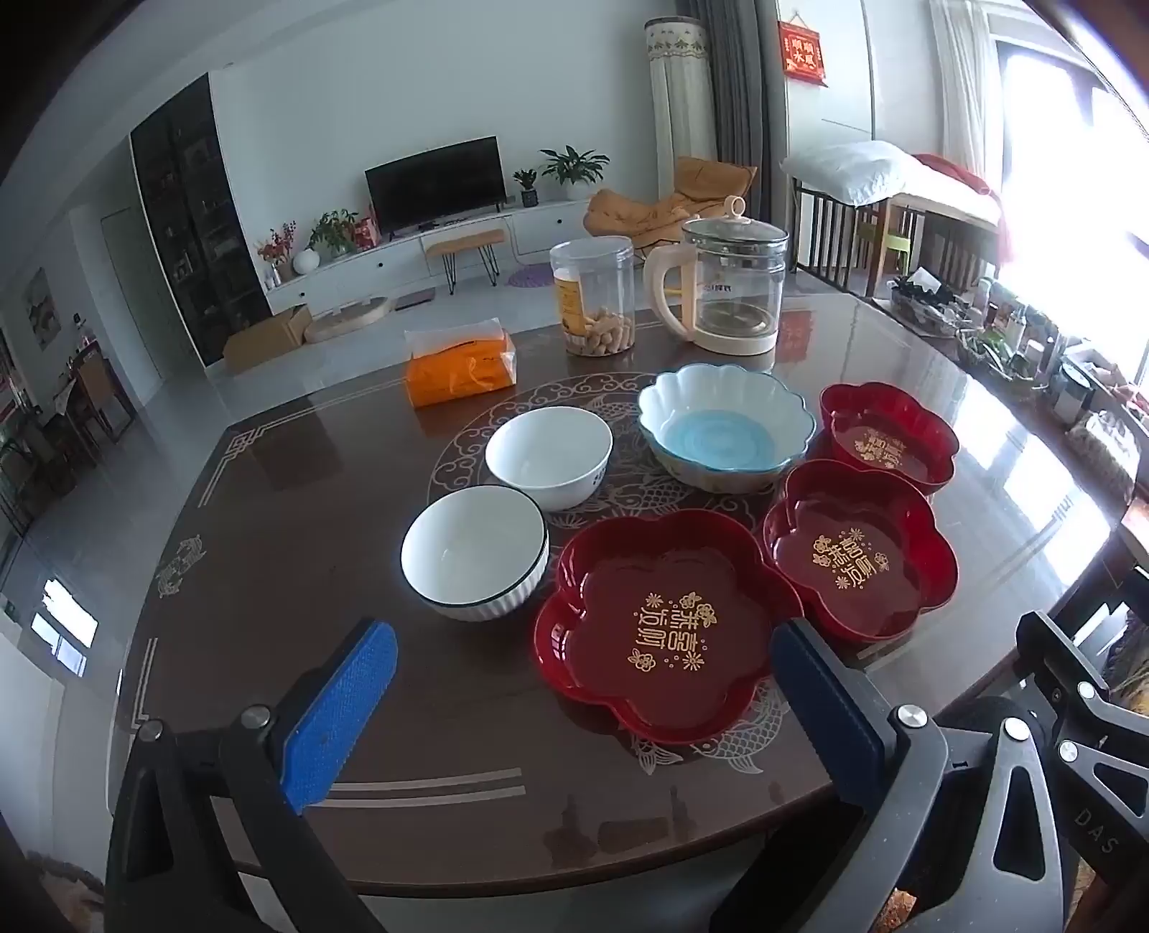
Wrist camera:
| breadth of the small white bowl near (476,552) | 11.3 cm |
| farther from viewpoint the small white bowl near (476,552) vs the plain white bowl near (552,451) | the plain white bowl |
| the blue-and-white scalloped bowl near (724,429)/the small red dish near (855,539) closer to camera | the small red dish |
